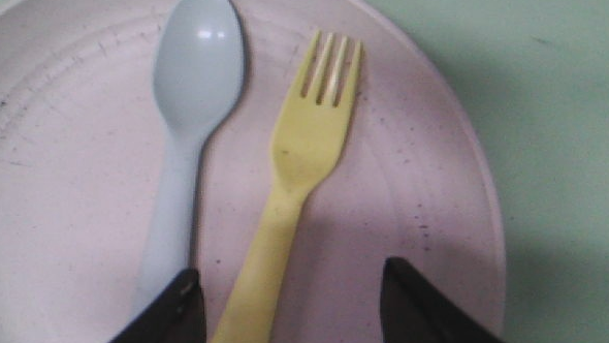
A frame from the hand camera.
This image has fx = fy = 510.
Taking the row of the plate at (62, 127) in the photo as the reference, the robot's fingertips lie below it.
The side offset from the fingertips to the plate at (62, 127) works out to 8.6 cm to the left.
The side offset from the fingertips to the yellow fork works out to 0.6 cm to the right.
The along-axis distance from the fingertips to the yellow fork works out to 8.1 cm.
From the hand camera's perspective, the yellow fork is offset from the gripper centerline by 2.2 cm up.
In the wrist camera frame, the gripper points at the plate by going up.
